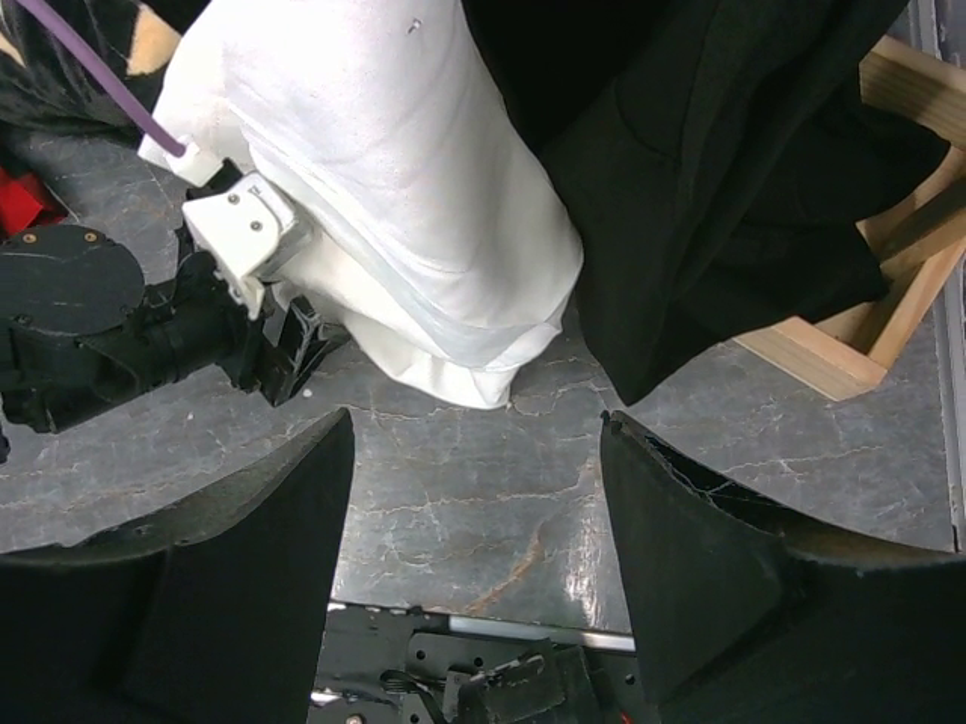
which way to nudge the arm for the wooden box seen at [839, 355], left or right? right
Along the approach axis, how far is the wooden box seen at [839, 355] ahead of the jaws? about 6.2 inches
